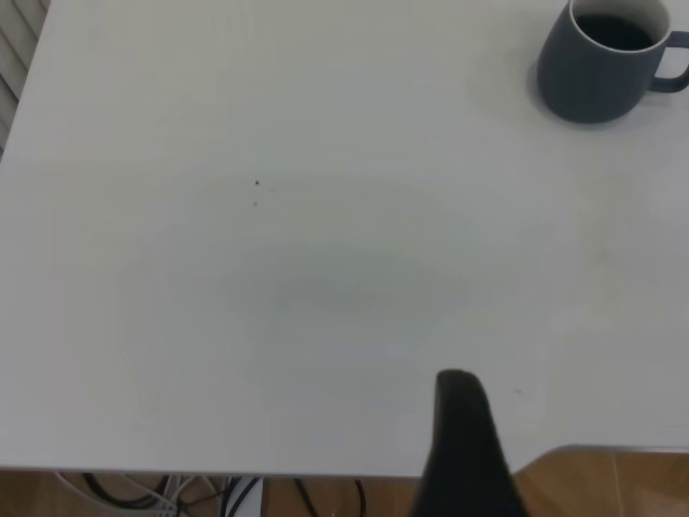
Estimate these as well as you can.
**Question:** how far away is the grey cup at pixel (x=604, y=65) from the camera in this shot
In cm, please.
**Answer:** about 49.7 cm

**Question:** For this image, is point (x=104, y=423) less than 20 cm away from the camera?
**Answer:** no

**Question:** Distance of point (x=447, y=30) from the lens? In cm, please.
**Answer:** about 60.2 cm

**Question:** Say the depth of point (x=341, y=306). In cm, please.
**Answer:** about 48.4 cm

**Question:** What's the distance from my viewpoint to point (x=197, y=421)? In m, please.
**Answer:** about 0.448 m

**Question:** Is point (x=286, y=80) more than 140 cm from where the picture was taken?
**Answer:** no

